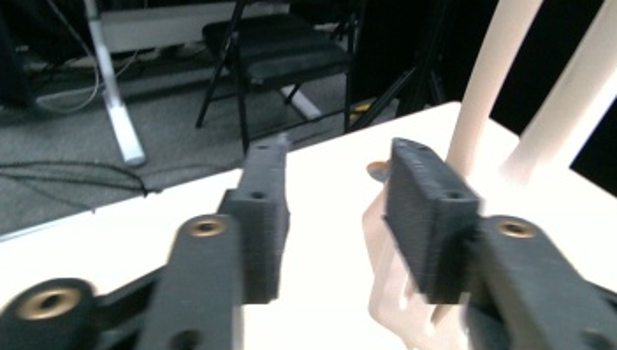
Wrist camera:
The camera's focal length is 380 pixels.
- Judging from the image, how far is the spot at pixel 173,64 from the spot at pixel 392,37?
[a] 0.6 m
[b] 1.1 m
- b
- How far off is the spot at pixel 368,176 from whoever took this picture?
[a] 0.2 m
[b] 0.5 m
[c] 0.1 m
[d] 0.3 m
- b
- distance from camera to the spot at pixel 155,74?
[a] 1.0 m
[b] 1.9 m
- b
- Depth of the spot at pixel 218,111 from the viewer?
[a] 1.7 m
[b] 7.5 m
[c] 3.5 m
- a
